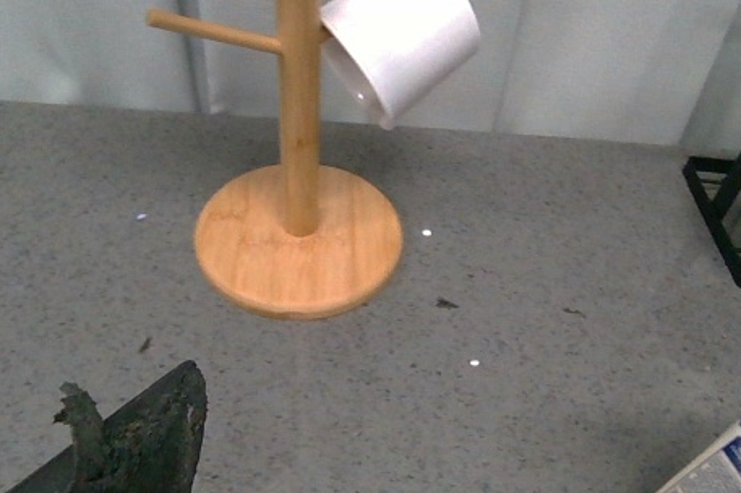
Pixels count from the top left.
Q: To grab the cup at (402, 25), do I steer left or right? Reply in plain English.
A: Going by the photo, left.
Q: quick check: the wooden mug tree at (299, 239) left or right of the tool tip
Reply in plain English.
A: The wooden mug tree at (299, 239)? left.
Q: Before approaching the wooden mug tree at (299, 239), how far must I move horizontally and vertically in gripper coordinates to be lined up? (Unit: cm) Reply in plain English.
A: Move 7.9 cm to the left and 11.8 cm down.
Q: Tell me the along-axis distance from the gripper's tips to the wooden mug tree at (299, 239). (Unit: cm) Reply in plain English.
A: 28.0 cm along the approach axis.
